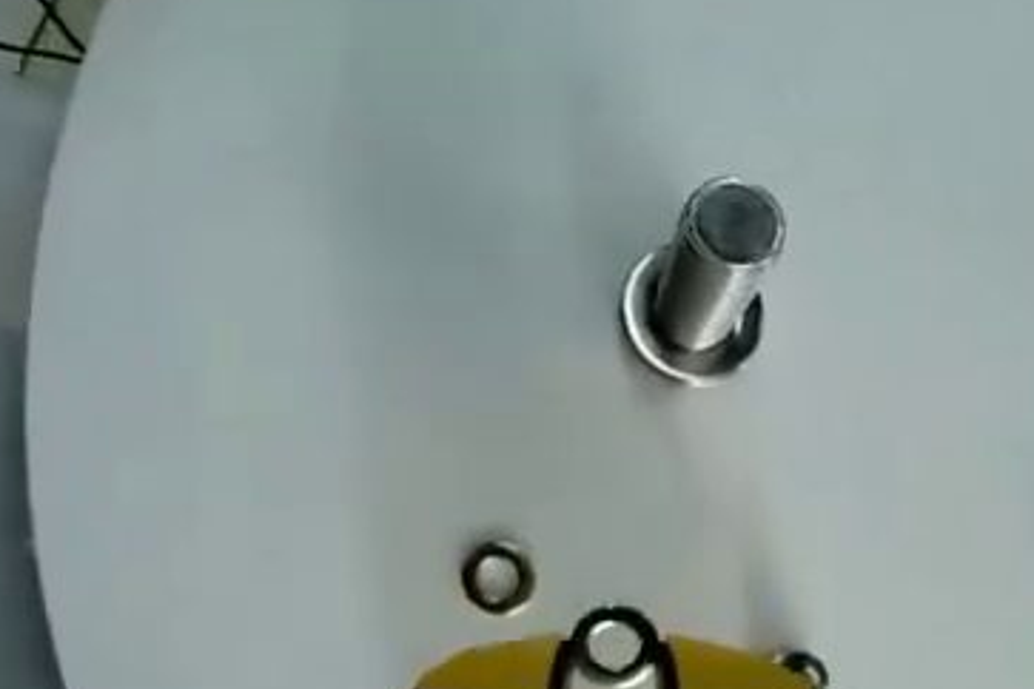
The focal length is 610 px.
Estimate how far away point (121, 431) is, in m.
0.158
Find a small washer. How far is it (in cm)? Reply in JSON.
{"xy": [494, 553], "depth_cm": 15.0}
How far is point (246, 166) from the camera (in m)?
0.177
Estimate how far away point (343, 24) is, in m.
0.190
